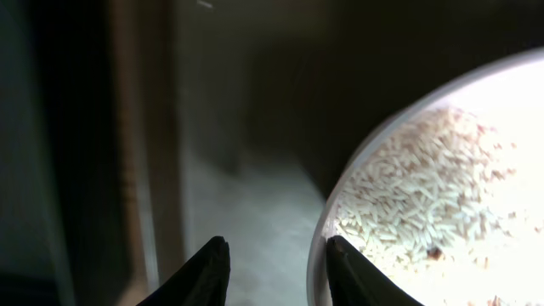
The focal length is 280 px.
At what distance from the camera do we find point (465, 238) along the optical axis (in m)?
0.105

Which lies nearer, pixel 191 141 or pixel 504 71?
pixel 504 71

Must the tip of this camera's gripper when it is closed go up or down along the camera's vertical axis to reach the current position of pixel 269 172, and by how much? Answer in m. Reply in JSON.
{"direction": "up", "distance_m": 0.026}

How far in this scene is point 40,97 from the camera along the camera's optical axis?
0.380 feet

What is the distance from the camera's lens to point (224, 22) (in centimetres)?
10.8

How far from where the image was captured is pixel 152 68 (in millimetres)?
116

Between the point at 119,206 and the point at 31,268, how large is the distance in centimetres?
7.0

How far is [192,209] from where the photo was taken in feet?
0.429

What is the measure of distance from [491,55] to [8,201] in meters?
0.228

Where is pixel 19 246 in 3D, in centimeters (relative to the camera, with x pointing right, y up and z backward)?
(-13.8, -5.0, -14.8)

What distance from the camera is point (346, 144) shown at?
0.114 metres

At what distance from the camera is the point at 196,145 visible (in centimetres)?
12.2

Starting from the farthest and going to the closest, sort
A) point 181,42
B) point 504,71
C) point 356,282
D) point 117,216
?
1. point 117,216
2. point 181,42
3. point 504,71
4. point 356,282

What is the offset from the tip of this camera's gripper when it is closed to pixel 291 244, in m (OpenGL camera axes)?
(0.009, -0.009, -0.033)

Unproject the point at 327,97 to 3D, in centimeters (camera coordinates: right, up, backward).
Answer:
(2.1, 2.2, -11.0)

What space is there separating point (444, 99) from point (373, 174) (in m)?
0.036

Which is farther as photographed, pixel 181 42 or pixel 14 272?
pixel 14 272

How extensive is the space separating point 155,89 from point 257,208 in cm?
6.8

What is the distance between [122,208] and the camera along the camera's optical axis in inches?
5.30

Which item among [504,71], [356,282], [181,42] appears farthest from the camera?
[181,42]

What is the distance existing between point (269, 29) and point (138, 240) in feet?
0.390

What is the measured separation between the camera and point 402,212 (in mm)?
107

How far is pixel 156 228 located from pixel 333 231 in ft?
0.279

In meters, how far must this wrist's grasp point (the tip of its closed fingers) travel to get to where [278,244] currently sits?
0.035

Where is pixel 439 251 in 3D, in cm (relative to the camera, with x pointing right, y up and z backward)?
(6.5, -3.8, -10.7)

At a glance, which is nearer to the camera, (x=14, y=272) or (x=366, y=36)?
(x=366, y=36)

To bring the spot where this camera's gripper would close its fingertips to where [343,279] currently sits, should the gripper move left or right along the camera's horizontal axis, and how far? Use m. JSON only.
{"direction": "right", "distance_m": 0.017}
